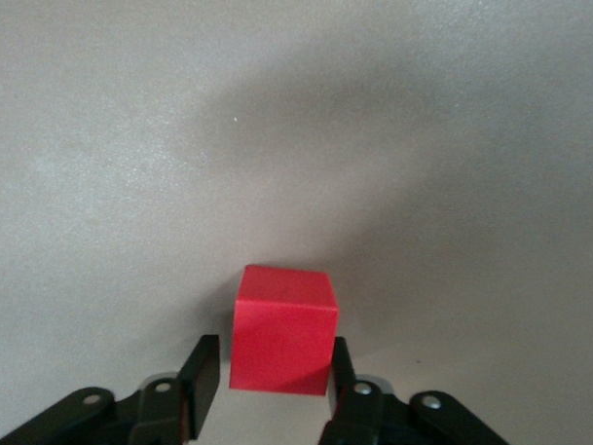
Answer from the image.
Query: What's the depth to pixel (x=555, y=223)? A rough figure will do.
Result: The distance between the lens and pixel (x=555, y=223) is 16 centimeters.
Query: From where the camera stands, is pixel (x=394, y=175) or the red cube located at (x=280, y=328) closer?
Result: Of pixel (x=394, y=175) and the red cube located at (x=280, y=328), nearest the camera position is the red cube located at (x=280, y=328).
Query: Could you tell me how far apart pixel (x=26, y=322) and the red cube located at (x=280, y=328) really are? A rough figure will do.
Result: The real-world distance between pixel (x=26, y=322) and the red cube located at (x=280, y=328) is approximately 12 centimeters.
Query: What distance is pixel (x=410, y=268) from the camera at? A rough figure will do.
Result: The depth of pixel (x=410, y=268) is 16 centimeters.
